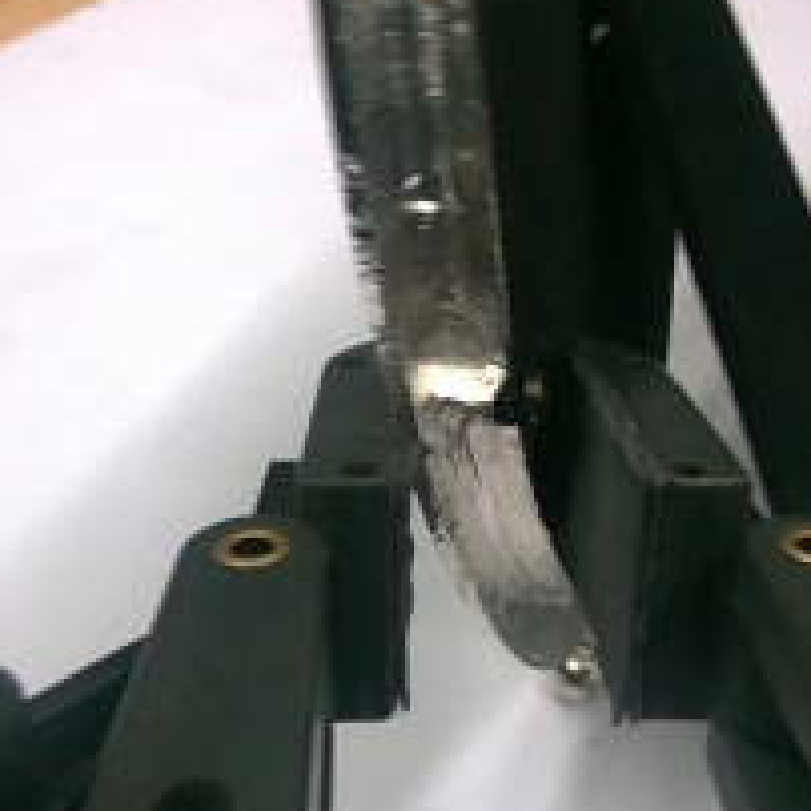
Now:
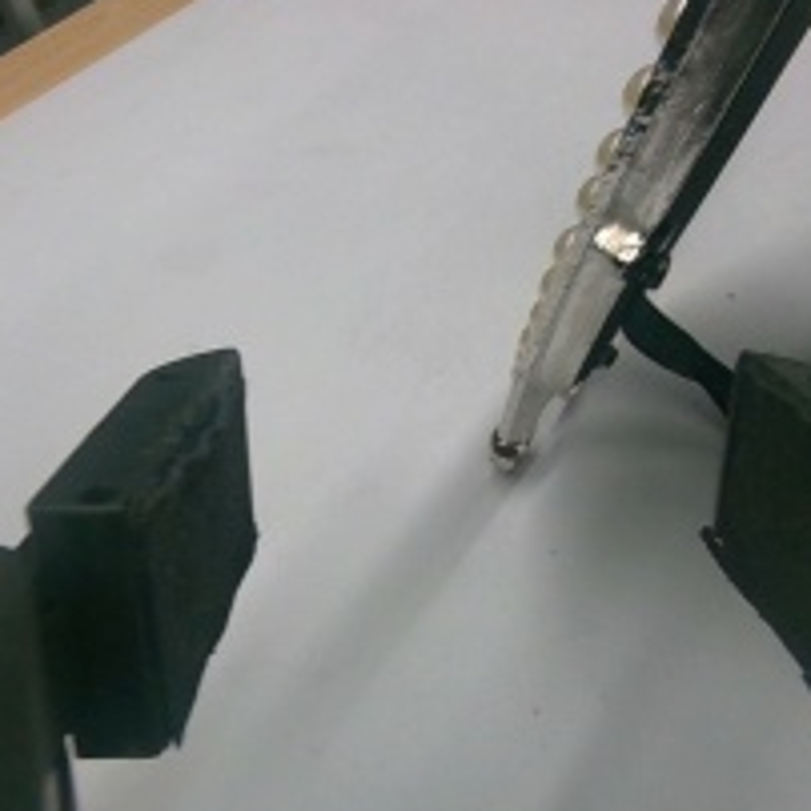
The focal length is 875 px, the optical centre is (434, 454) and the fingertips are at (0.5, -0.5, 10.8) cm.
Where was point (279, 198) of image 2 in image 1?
[88, 280]
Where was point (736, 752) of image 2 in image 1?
out of view
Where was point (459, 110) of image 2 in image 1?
[287, 191]
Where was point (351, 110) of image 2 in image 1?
[170, 183]
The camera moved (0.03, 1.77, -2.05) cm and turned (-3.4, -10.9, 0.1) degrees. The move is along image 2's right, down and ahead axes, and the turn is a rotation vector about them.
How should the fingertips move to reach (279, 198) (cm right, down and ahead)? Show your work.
Same point in image 1: (88, 280)
Lens distortion: small
Corrected for the turn = (88, 280) rotated by (3.4, 10.9, -0.1) degrees = (266, 237)
Disparity in y = 237 - 198 = 39 px
Pixels from centre = 237 - 454 = -217 px
Depth = (focal length * move down - pixels from centre * move ahead) / disparity = (875 * 1.77 - (-217) * (-2.05)) / 39 = (1548.75 - 444.85) / 39 = 1103.9 / 39 = 28.3 cm
Right of the camera = (x - centre x) * depth / focal length = (279 - 434) * 28.3 / 875 = -5.0 cm
Down from the camera = (y - centre y) * depth / focal length = (198 - 454) * 28.3 / 875 = -8.3 cm
From the fingertips = (right, down, depth) - fingertips = (-5.0, -8.3, 28.3) - (0.5, -0.5, 10.8) = (-5.5, -7.8, 17.5) cm
Would closing now pinch that exact spot? no
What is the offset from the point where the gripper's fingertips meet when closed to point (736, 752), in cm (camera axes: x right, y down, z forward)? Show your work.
Same point in image 1: out of view, so can't triangulate
Depth by eye ≈ 15.4 cm
Right of the camera = (x - centre x) * depth / focal length = (736 - 434) * 15.4 / 875 = 5.3 cm
Down from the camera = (y - centre y) * depth / focal length = (752 - 454) * 15.4 / 875 = 5.2 cm
From the fingertips = (right, down, depth) - fingertips = (5.3, 5.2, 15.4) - (0.5, -0.5, 10.8) = (4.8, 5.7, 4.6) cm
Would closing now pinch that exact spot? no
